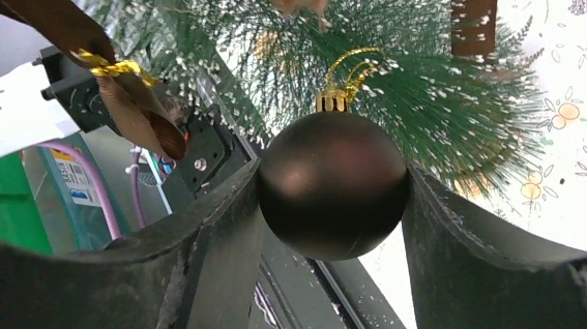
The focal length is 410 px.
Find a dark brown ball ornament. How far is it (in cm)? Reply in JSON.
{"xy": [332, 173], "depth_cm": 11.5}
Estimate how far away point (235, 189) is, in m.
0.109
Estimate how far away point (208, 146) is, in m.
0.451
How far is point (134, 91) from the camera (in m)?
0.125
